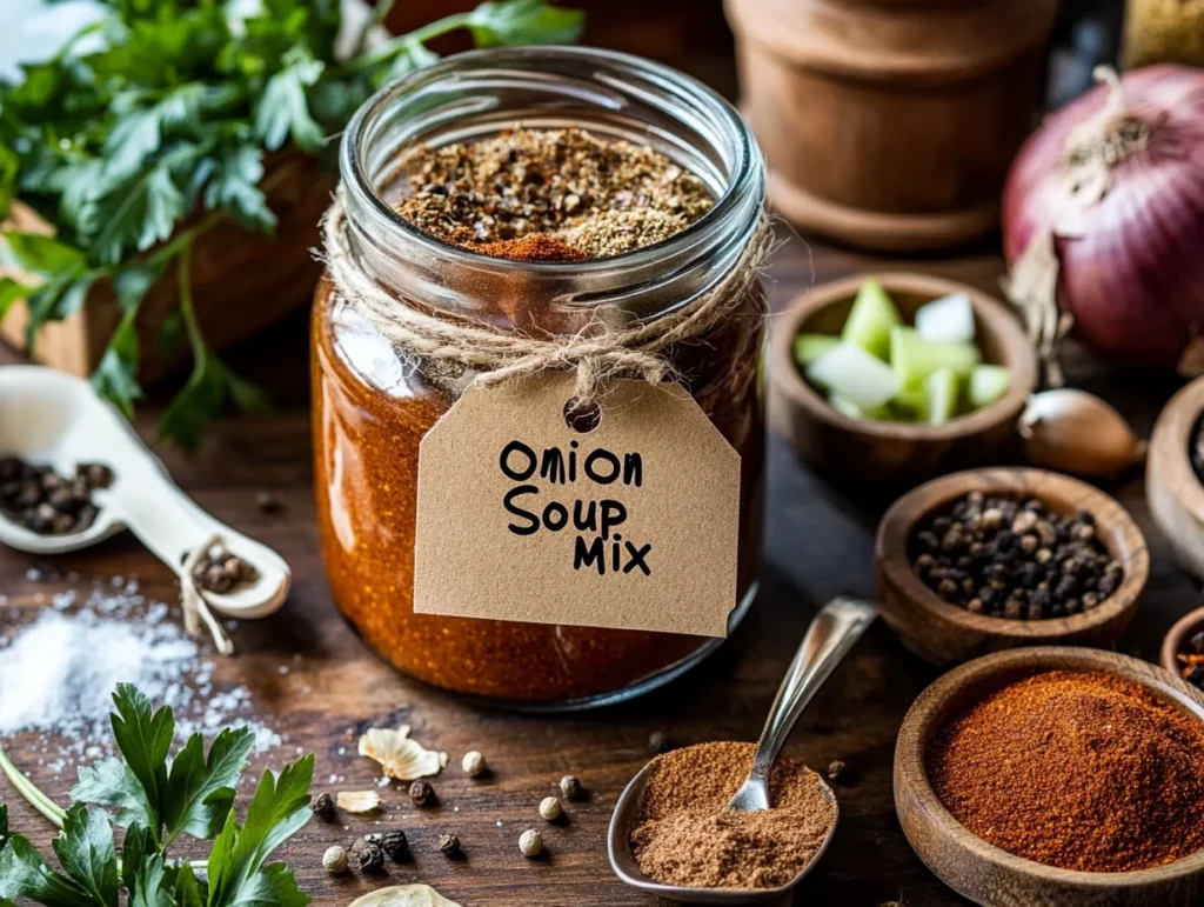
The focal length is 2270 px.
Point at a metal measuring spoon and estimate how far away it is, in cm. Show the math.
Pixel: (770, 744)
Edge pixels: (657, 895), (867, 601)
Span in pixels = √((867 − 657)² + (895 − 601)²) = 361 px
Physical span ≈ 7.3 cm
Depth = focal length × physical span ÷ span in pixels = 2270 × 7.3 ÷ 361 = 45.9 cm
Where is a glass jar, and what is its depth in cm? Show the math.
Pixel: (539, 304)
Edge pixels: (456, 689), (582, 53)
Span in pixels = √((582 − 456)² + (689 − 53)²) = 648 px
Physical span ≈ 13.0 cm
Depth = focal length × physical span ÷ span in pixels = 2270 × 13.0 ÷ 648 = 45.5 cm
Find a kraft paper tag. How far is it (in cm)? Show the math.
Pixel: (579, 509)
Edge pixels: (419, 498), (737, 521)
Span in pixels = √((737 − 419)² + (521 − 498)²) = 319 px
Physical span ≈ 6.1 cm
Depth = focal length × physical span ÷ span in pixels = 2270 × 6.1 ÷ 319 = 43.4 cm
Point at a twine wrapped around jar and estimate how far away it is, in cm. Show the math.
Pixel: (524, 349)
Edge pixels: (334, 292), (728, 313)
Span in pixels = √((728 − 334)² + (313 − 292)²) = 395 px
Physical span ≈ 7.4 cm
Depth = focal length × physical span ÷ span in pixels = 2270 × 7.4 ÷ 395 = 42.5 cm
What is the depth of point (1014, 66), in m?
0.582
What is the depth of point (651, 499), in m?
0.431
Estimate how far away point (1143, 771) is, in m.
0.431
